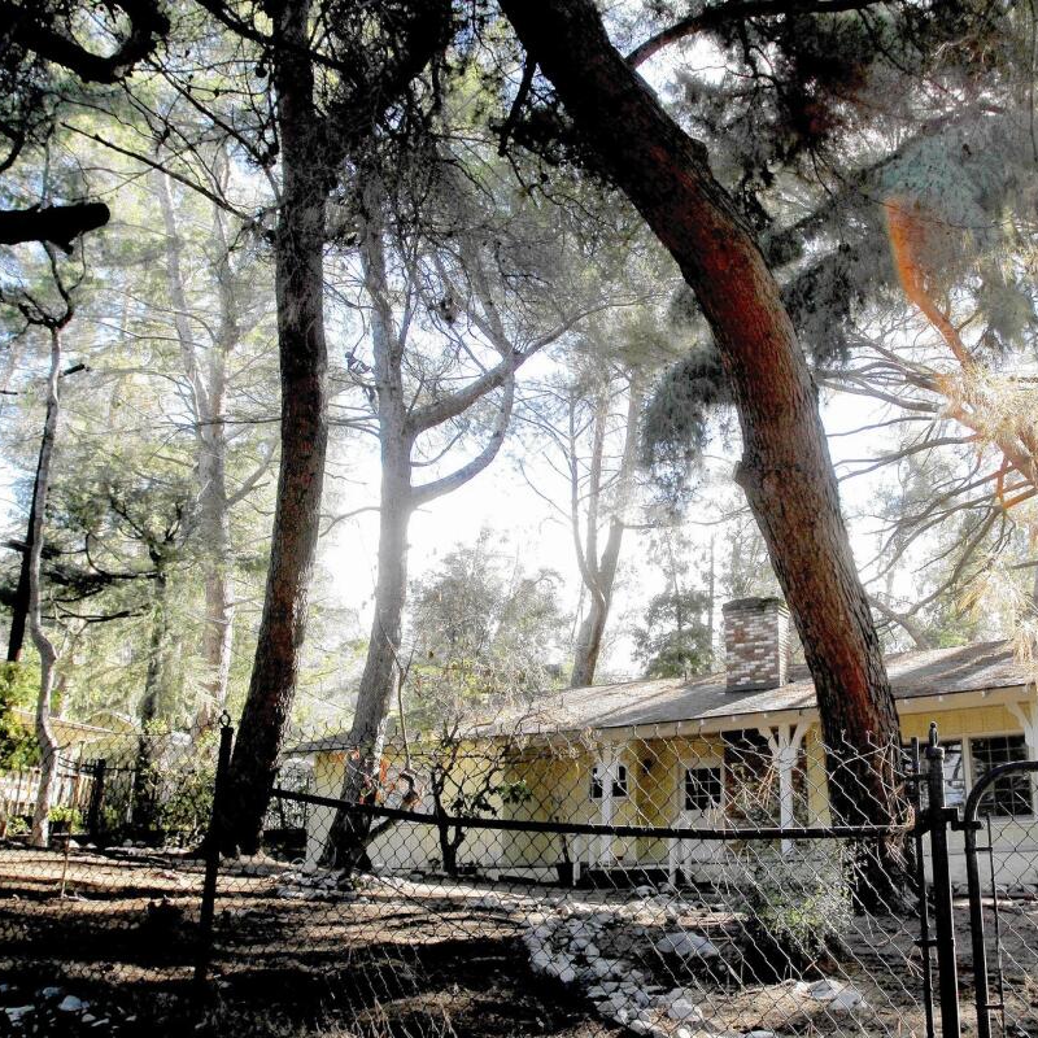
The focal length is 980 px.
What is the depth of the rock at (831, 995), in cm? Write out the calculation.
Edge pixels: (801, 983), (865, 1009)
Actual size ≈ 28.9 cm
Size in the image = √((865 − 801)² + (1009 − 983)²) = 69 px
Distance from the camera = focal length × actual size ÷ size in the image = 980 × 28.9 ÷ 69 = 410.5 cm
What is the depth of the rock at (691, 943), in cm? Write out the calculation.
Edge pixels: (655, 949), (718, 947)
Actual size ≈ 31.2 cm
Size in the image = √((718 − 655)² + (949 − 947)²) = 63 px
Distance from the camera = focal length × actual size ÷ size in the image = 980 × 31.2 ÷ 63 = 485.3 cm
